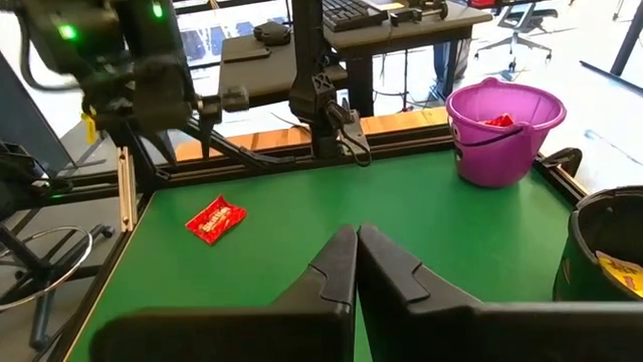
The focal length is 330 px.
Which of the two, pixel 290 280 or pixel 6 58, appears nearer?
pixel 290 280

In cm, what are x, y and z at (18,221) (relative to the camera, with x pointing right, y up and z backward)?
(-189.9, -25.0, -197.9)

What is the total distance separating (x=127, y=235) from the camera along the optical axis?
55.7cm

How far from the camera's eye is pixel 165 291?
1.500 ft

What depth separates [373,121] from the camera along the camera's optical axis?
2.543ft

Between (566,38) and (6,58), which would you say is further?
(566,38)

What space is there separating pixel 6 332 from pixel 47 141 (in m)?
1.394

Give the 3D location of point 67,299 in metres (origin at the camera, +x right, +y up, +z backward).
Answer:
(-1.168, -0.530, -1.445)

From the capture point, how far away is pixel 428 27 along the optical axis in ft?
2.862

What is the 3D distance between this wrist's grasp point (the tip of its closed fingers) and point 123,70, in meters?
0.342

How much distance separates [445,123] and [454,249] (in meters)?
0.338

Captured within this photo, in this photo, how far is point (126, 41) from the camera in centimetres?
32.8

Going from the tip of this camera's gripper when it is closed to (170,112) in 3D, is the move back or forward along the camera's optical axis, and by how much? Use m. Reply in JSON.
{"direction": "forward", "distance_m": 0.227}

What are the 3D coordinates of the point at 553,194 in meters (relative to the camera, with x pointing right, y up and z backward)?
(0.365, -0.022, -0.523)

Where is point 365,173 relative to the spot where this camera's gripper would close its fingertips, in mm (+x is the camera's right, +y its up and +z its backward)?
(61, 33, -516)

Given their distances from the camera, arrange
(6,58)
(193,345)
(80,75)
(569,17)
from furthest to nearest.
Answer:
(569,17) > (6,58) > (80,75) > (193,345)

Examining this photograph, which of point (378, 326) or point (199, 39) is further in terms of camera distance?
point (199, 39)

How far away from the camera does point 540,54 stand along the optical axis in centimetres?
313.0

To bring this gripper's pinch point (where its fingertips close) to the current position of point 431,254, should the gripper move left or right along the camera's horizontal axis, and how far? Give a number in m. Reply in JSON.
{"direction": "right", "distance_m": 0.136}

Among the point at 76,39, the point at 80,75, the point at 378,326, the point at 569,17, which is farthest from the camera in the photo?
the point at 569,17

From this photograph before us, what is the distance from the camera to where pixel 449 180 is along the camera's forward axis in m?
0.581

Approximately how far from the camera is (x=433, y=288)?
64 mm

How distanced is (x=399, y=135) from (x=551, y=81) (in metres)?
2.829

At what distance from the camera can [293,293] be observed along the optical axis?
6.3 cm

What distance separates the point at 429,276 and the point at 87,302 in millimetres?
549

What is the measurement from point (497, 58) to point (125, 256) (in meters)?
3.604

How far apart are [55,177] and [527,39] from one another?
3.690 meters
